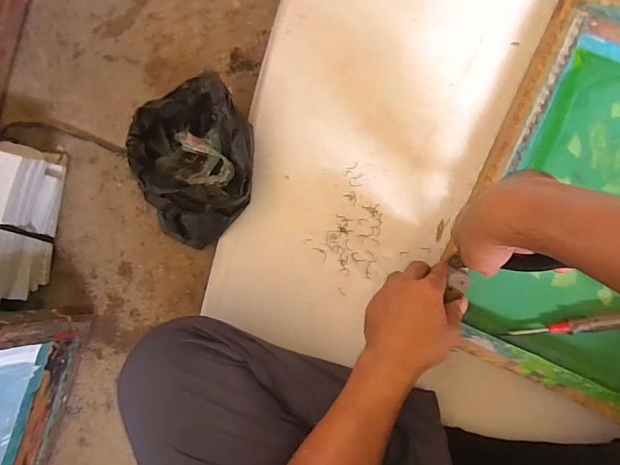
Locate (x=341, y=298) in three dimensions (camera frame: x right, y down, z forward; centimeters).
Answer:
(4.0, 8.6, 53.0)

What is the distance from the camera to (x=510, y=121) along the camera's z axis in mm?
511

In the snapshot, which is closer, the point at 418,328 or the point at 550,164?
the point at 418,328

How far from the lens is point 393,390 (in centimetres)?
37.7

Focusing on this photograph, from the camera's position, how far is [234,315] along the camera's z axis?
52.9 cm

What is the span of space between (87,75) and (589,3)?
64.5 cm

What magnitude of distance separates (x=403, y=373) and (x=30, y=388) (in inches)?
19.50

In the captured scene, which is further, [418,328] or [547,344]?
[547,344]

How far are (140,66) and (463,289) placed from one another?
1.706 ft

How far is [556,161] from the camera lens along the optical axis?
537mm

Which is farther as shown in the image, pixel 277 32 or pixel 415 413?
pixel 277 32

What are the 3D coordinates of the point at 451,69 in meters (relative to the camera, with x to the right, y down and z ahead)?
(0.183, -0.212, 0.541)

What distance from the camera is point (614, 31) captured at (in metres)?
0.513

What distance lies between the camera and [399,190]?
533mm

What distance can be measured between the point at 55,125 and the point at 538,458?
2.564 feet

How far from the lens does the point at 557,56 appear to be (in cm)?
50.4

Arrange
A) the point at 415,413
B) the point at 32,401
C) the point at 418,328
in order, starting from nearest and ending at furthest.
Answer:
the point at 418,328 → the point at 415,413 → the point at 32,401

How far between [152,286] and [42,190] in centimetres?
19.8

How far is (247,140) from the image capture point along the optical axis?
18.66 inches

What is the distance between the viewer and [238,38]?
1.842 ft

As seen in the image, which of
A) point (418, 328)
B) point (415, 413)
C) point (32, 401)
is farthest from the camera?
point (32, 401)

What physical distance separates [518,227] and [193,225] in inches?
15.06

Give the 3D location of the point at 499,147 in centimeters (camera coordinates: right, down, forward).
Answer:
(22.9, -10.4, 51.0)
